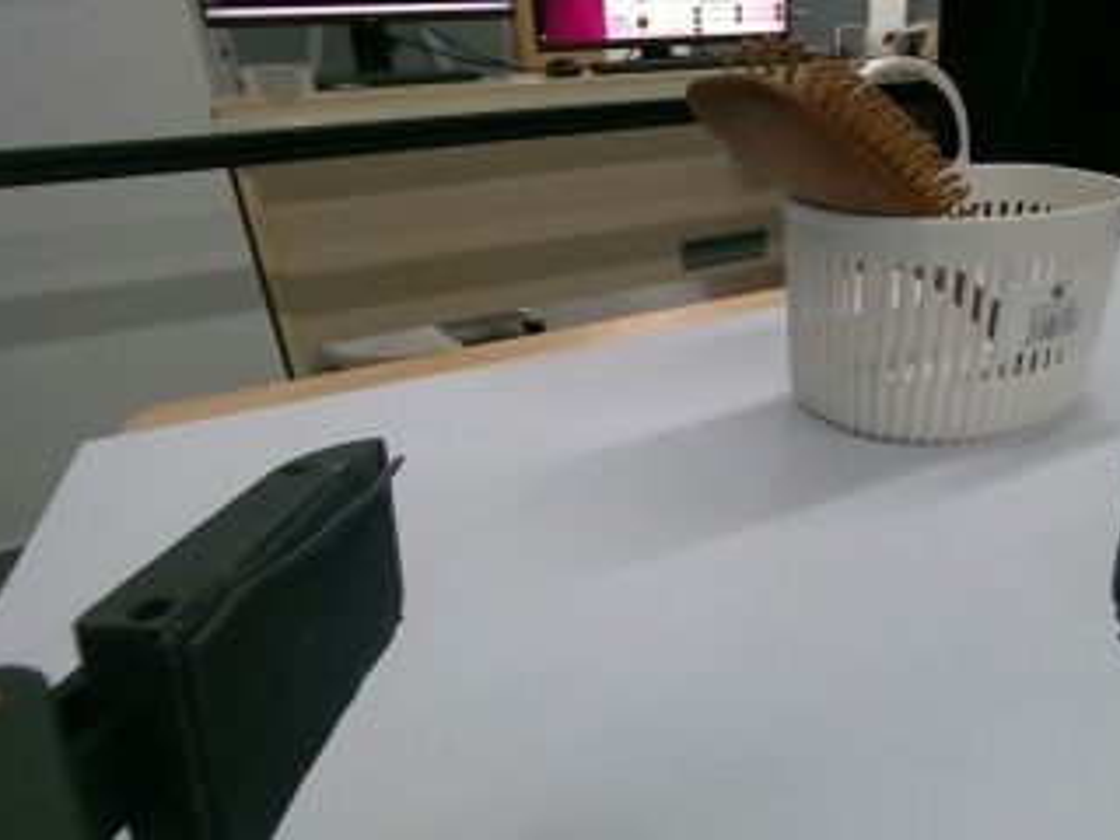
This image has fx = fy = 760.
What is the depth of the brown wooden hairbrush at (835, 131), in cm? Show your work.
Physical size ≈ 5.0 cm
Edges: (784, 192), (873, 88)
Size in the image = sqrt((873 - 784)^2 + (192 - 88)^2) = 137 px
Depth = focal length * physical size / size in the image = 760 * 5.0 / 137 = 27.7 cm
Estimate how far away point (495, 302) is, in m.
1.504
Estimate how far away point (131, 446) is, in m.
0.374
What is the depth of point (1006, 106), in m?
1.393
